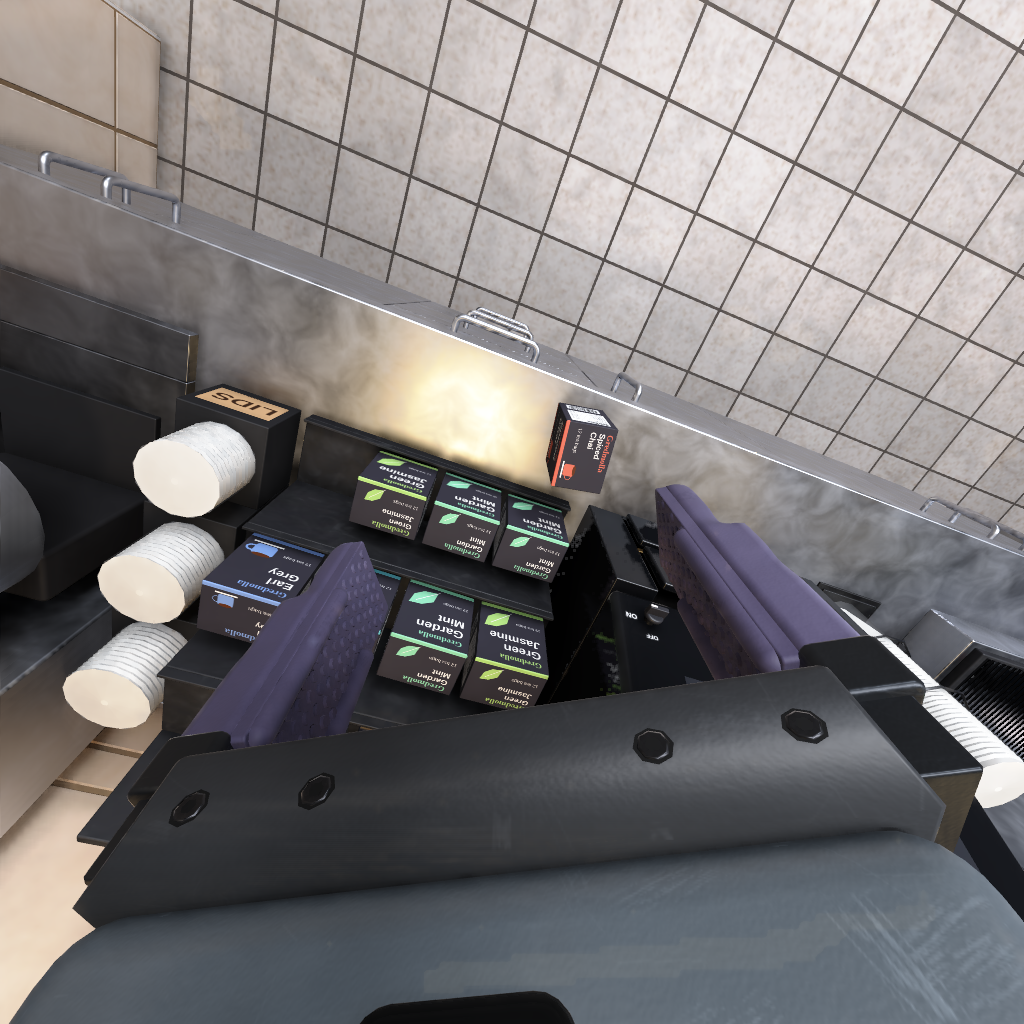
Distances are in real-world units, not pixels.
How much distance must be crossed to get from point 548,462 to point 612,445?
0.358 feet

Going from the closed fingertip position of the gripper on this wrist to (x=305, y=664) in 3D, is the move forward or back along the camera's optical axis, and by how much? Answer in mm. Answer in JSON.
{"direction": "back", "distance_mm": 51}

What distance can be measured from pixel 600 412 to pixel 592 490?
0.394 ft

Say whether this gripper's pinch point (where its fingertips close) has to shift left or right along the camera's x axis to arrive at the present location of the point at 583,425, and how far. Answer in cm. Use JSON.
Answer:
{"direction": "right", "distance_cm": 8.7}

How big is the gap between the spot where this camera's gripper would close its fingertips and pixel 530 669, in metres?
0.404

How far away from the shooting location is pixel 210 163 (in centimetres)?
127.5

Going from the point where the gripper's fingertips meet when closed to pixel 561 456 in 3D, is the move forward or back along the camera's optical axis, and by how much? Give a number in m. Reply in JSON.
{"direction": "forward", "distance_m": 0.423}

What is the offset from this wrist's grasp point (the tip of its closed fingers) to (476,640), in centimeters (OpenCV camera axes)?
(-4.2, 13.8, 38.6)

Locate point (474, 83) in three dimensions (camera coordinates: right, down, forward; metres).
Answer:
(-0.099, -1.127, 1.204)

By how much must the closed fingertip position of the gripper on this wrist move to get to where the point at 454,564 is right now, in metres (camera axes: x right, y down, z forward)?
(-0.080, 0.059, 0.479)

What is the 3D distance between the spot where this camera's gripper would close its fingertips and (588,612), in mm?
443

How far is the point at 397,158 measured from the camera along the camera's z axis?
1272 mm

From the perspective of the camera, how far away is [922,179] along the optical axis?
4.252 ft

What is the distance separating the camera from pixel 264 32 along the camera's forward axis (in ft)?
3.807

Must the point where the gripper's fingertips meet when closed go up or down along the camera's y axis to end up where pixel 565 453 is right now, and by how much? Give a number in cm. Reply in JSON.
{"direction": "up", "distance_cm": 8.7}

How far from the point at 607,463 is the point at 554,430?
10.3cm

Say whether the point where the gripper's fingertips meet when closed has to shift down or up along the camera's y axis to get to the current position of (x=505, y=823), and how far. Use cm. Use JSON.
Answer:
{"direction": "down", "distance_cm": 2.1}

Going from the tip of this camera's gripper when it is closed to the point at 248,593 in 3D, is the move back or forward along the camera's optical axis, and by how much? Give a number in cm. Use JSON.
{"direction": "forward", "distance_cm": 31.9}

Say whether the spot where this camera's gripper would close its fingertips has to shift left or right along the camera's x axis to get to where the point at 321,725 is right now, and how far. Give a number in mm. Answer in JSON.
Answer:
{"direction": "left", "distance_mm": 45}

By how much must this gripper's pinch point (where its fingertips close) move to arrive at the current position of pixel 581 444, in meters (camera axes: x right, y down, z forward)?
(0.086, -0.097, 0.417)
